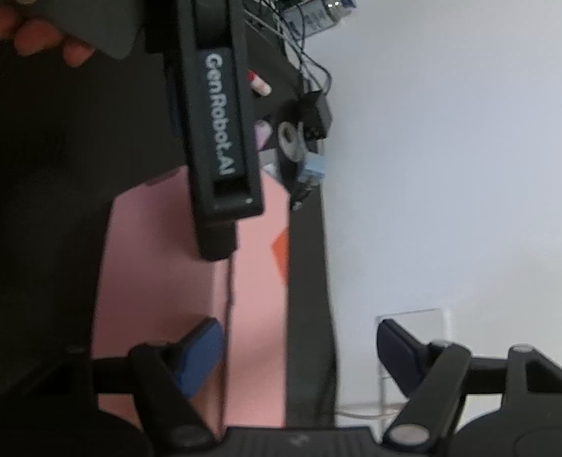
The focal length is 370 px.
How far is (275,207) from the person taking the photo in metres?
0.23

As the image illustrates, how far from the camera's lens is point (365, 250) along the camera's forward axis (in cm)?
52.4

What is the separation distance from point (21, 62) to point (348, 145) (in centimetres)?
48.1

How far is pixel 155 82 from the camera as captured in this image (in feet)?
1.01

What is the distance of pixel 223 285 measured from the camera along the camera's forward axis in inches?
6.56

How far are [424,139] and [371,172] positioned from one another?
96 millimetres

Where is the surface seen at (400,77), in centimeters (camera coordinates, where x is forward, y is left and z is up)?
(55.6, -19.5, 25.2)

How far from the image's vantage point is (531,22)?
445 mm

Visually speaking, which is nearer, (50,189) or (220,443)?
(220,443)

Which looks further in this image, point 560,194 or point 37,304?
point 560,194

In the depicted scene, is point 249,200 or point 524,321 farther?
point 524,321

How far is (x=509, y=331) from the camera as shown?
395 millimetres

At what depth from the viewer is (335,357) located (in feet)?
1.65

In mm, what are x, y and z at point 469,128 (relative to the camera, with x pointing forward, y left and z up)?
(480, -274, 148)

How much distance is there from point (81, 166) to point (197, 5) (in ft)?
0.59

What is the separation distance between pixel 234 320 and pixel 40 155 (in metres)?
0.17

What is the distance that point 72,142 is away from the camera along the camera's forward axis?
230 millimetres

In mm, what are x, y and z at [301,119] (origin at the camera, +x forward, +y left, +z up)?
(532, -29, 160)

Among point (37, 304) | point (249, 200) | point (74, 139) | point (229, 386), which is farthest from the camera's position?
point (74, 139)

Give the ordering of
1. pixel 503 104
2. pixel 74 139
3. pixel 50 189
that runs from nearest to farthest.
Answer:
1. pixel 50 189
2. pixel 74 139
3. pixel 503 104

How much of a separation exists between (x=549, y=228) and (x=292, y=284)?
34.6cm

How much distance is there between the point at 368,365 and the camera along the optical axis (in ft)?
1.57

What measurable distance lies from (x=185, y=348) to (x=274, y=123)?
412 mm
